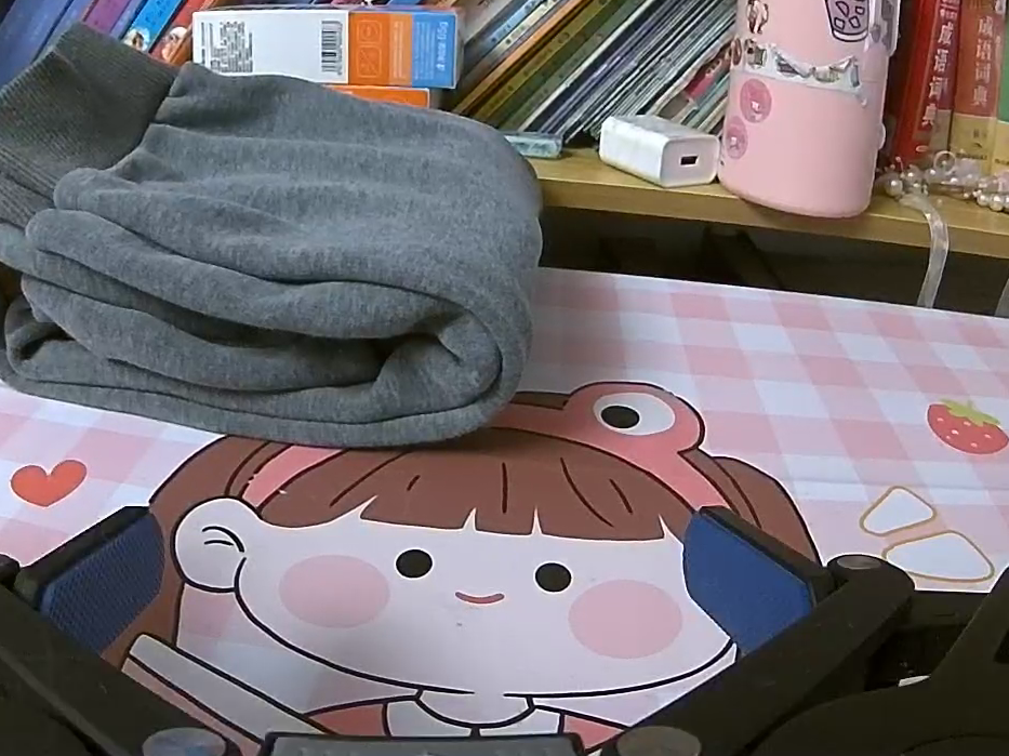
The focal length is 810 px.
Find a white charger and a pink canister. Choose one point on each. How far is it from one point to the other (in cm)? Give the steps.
White charger: at (663, 147), depth ≈ 38.0 cm
Pink canister: at (815, 44), depth ≈ 32.7 cm
Difference across the image ≈ 7.6 cm
Depth difference = 38.0 - 32.7 = 5.3 cm
Distance = √(difference across the image² + depth difference²) = √(7.6² + 5.3²) = 9.3 cm
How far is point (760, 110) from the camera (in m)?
0.356
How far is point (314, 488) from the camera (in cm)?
23.6
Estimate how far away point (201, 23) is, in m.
0.406
